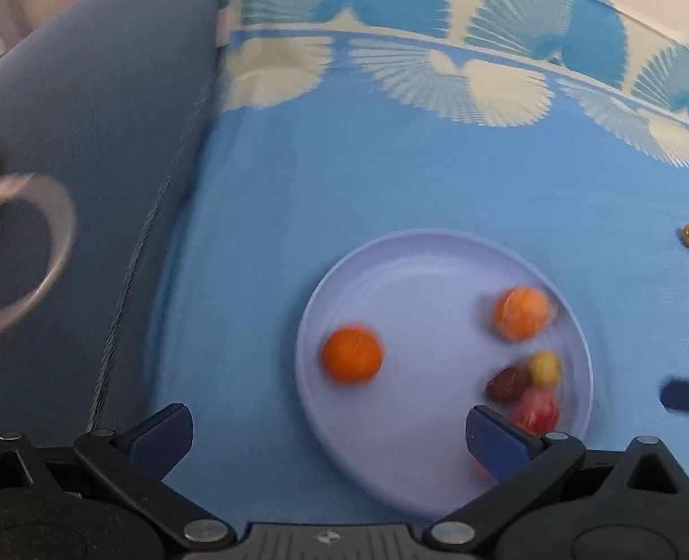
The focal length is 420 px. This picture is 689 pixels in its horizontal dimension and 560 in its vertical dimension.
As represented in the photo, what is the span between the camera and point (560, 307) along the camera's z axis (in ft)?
0.915

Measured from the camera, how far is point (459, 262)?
1.016 feet

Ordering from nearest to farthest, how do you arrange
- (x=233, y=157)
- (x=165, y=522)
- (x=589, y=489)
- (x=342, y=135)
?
(x=165, y=522) → (x=589, y=489) → (x=233, y=157) → (x=342, y=135)

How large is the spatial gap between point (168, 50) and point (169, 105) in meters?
0.060

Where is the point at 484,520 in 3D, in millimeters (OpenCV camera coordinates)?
(25, 41, 61)

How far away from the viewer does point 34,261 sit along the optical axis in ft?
0.515

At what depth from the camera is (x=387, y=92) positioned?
464mm

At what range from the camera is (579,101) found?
19.51 inches

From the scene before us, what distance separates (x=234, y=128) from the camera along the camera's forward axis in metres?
0.412

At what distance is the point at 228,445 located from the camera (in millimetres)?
229

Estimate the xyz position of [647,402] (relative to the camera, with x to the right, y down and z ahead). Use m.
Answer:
(0.240, 0.092, 0.258)

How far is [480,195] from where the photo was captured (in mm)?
376

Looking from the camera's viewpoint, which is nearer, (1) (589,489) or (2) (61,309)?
(1) (589,489)

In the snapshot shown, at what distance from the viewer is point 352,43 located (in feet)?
1.604

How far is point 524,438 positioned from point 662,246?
0.400 meters

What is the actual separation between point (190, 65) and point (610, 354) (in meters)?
0.458

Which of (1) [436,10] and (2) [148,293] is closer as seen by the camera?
(2) [148,293]

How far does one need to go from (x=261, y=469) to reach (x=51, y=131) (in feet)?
0.779

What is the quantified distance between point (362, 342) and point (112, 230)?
0.558 feet

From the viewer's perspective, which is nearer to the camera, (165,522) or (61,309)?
(165,522)

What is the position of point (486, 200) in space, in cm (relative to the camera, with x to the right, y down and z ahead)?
(13.2, -7.5, 37.2)

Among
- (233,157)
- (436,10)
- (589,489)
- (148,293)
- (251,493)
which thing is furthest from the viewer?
(436,10)

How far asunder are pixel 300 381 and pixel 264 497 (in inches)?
2.83
